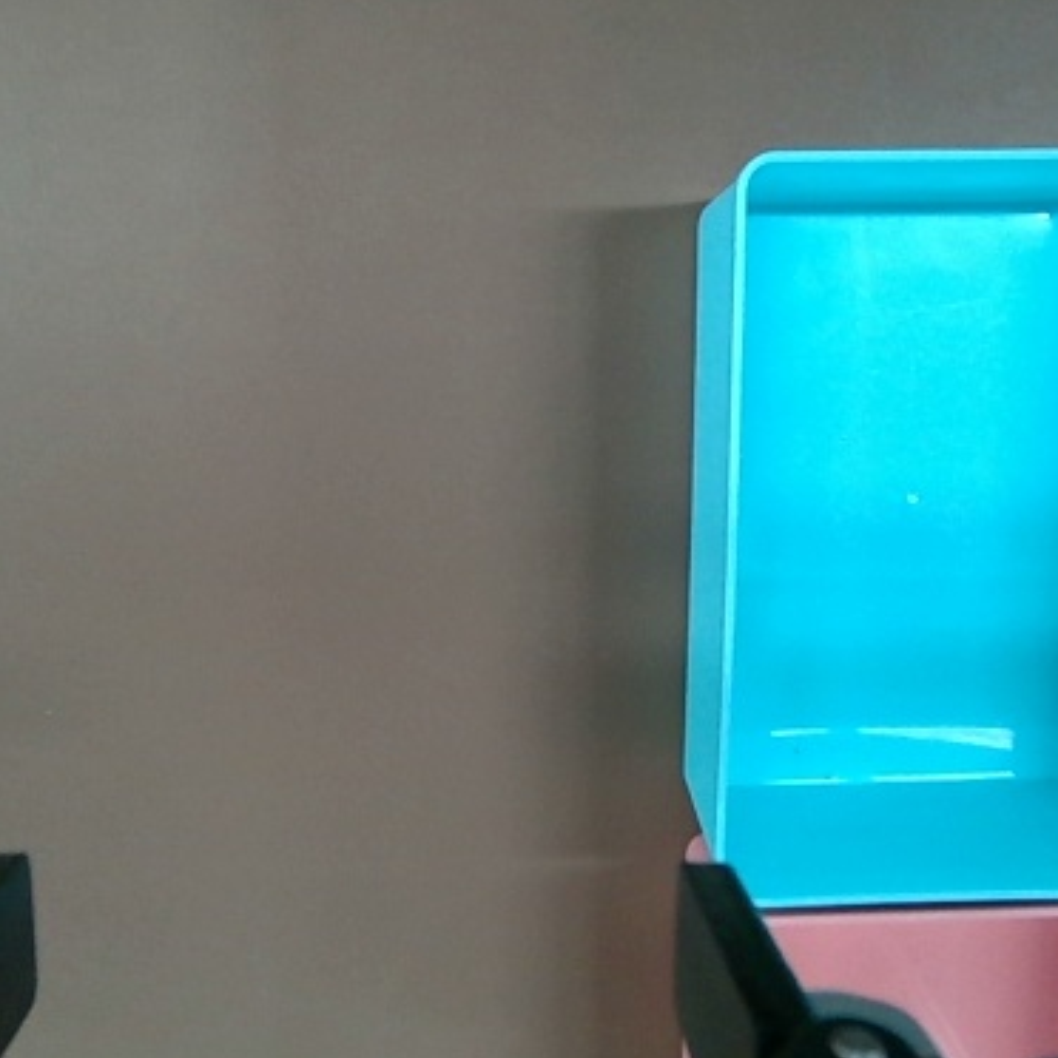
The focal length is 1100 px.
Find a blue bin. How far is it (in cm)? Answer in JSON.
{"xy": [1008, 382], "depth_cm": 54.0}
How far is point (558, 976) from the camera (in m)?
0.591
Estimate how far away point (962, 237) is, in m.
0.528
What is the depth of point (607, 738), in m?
0.568
